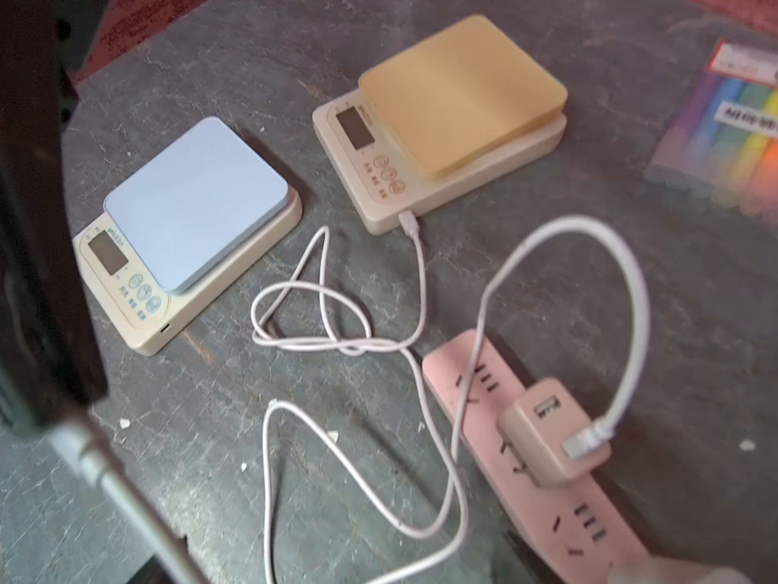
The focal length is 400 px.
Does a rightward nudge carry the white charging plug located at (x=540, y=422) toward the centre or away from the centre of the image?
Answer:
away from the centre
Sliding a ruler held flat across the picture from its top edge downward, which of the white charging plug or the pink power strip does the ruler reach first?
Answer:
the white charging plug
